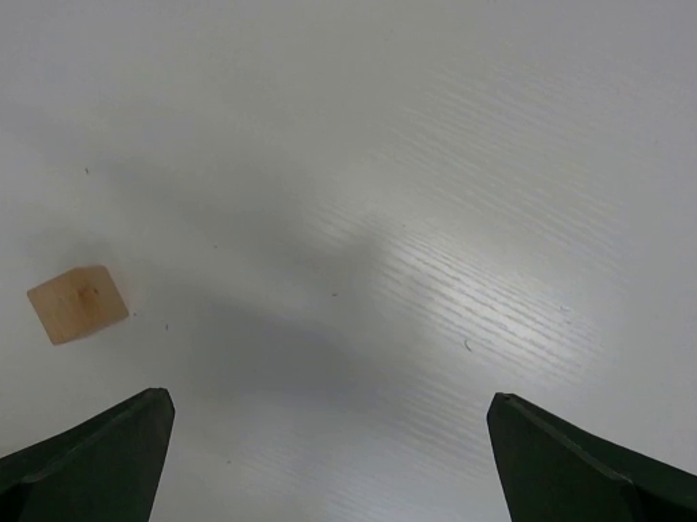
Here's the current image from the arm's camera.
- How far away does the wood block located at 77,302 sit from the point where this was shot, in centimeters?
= 25.5
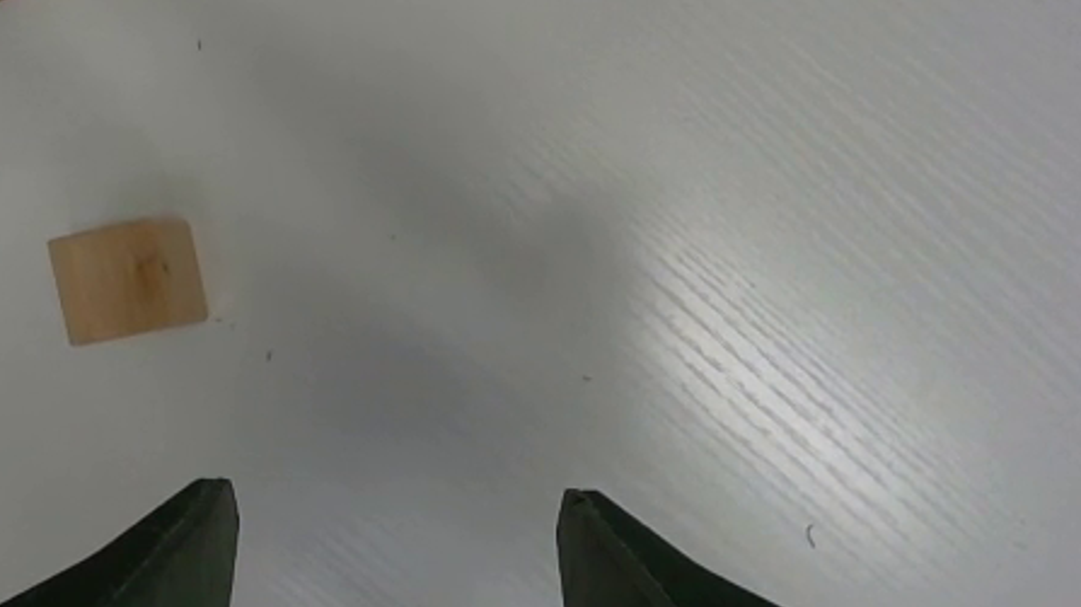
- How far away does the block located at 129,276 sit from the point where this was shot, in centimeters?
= 25.1
